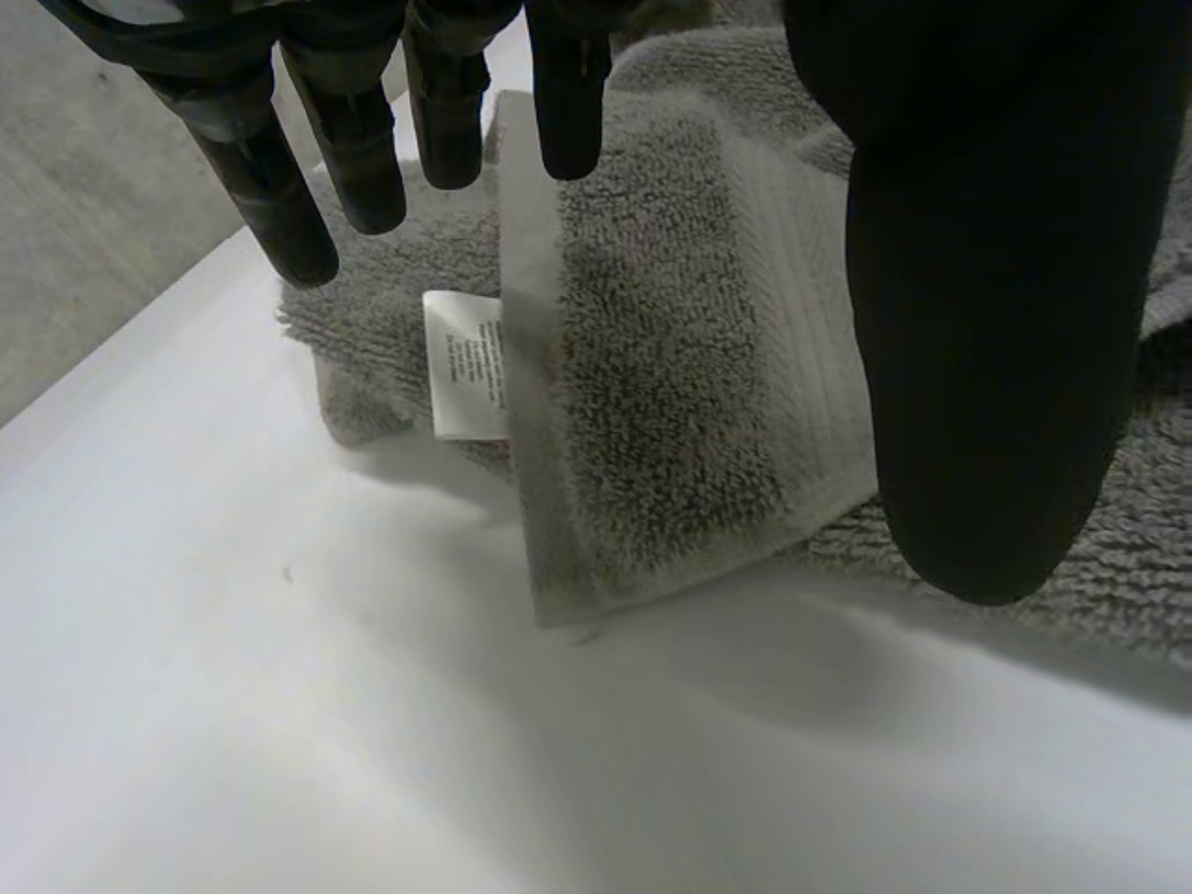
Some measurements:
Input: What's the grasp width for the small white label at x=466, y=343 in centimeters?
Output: 1.9
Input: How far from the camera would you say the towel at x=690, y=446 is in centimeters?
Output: 17.1
